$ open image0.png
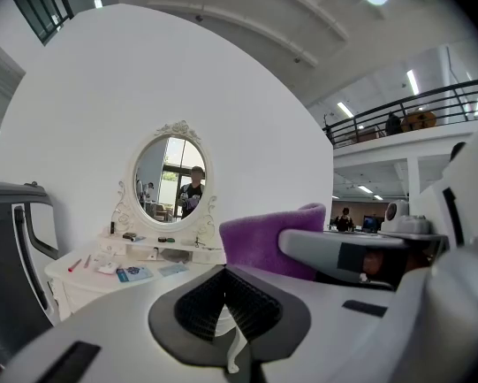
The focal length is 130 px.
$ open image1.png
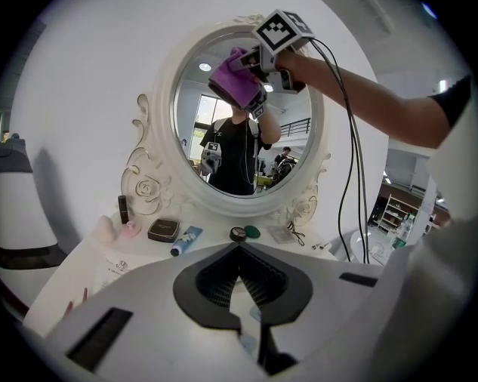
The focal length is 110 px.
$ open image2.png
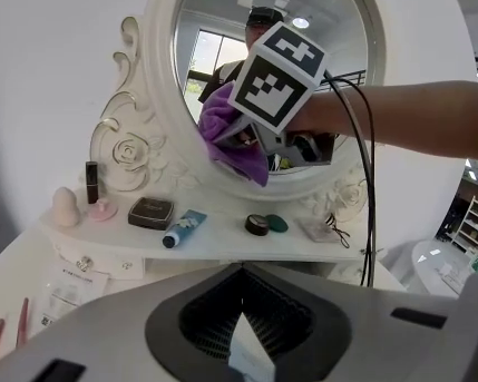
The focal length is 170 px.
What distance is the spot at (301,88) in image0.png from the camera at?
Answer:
It's 140.3 in away.
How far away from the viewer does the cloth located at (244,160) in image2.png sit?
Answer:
I'd say 11.4 in.
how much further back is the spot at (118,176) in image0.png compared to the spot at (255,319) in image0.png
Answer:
Around 21.5 in deeper.
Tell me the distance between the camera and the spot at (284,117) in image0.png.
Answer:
I'd say 45.1 in.
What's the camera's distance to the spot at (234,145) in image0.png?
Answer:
About 36.0 in.
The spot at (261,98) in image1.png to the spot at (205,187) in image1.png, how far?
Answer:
roughly 12.2 in
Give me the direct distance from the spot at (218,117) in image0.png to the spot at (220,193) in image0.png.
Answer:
Roughly 21.2 in in a straight line.
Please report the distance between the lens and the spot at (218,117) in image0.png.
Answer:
Roughly 34.5 in from the viewpoint.
